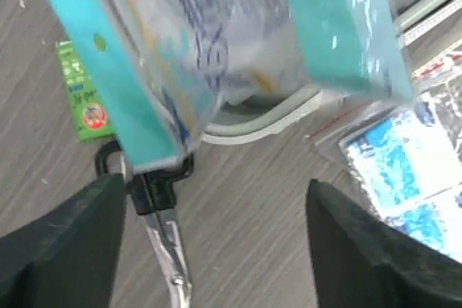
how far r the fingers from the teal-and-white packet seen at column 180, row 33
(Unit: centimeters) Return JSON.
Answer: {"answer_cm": 6}
